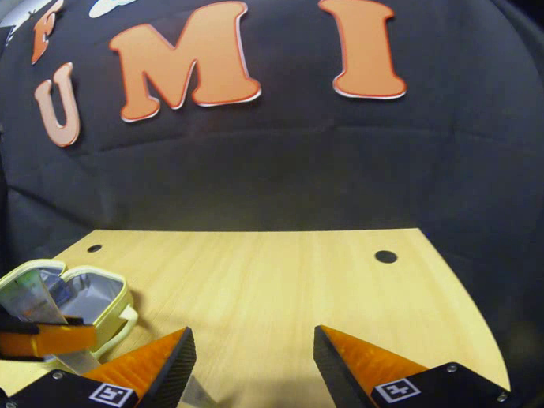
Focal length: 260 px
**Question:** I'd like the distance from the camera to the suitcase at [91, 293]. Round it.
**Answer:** 0.42 m

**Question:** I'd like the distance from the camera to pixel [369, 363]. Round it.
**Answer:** 0.09 m

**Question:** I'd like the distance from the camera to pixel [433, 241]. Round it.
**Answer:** 0.63 m

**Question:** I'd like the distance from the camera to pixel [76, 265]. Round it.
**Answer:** 0.55 m

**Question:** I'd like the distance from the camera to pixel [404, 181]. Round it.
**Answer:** 0.56 m

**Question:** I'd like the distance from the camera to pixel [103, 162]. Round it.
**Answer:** 0.61 m

